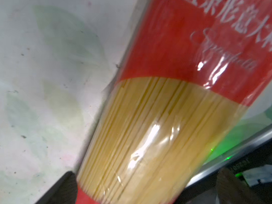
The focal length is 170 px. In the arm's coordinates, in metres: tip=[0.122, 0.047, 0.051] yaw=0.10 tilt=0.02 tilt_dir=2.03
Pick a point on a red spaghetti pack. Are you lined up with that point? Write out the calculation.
Red spaghetti pack: at (173, 119)
Going straight down, the gripper lands at: (142, 156)
Gap right in the picture ≈ 0.018 m
Gap up in the picture ≈ 0.025 m
Picture right, in the arm's axes = (cos(yaw), sin(yaw)) = (cos(0.10), sin(0.10)) = (0.995, 0.100)
Picture up, in the arm's axes = (-sin(yaw), cos(yaw)) = (-0.100, 0.995)
Move = gap right * picture right + gap up * picture up = 0.018 * (0.995, 0.100) + 0.025 * (-0.100, 0.995) = (0.015, 0.027) m
New position = tip + move = (0.122, 0.047) + (0.015, 0.027) = (0.137, 0.074) m
Distance to move = sqrt(0.015^2 + 0.027^2) = 0.031 m
Lined up (within 0.02 m)? 0.031 >= 0.02, so no
